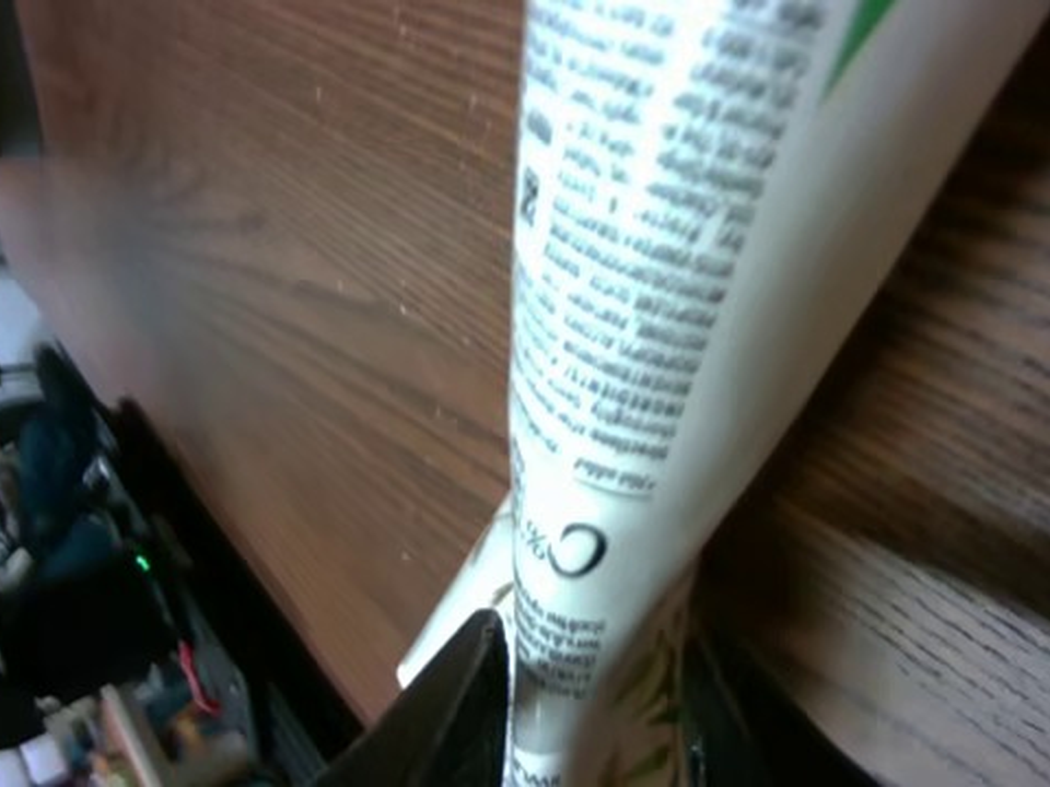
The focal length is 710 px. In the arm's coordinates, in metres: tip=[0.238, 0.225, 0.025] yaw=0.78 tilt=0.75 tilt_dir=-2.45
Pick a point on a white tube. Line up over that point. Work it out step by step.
White tube: pixel (744, 127)
Spot straight below the gripper: (589, 650)
Error right in the image ~ 0.020 m
Error up in the image ~ 0.066 m
Image right, in the arm's axes = (cos(yaw), sin(yaw)) = (cos(0.78), sin(0.78)) = (0.711, 0.703)
Image up, in the arm's axes = (-sin(yaw), cos(yaw)) = (-0.703, 0.711)
Move = error right * image right + error up * image up = 0.020 * (0.711, 0.703) + 0.066 * (-0.703, 0.711) = (-0.032, 0.061) m
Target = tip + move = (0.238, 0.225) + (-0.032, 0.061) = (0.206, 0.286) m
Length of the move = sqrt((-0.032)**2 + 0.061**2) = 0.069 m
Already lined up (within 0.02 m)? 0.069 >= 0.02, so no
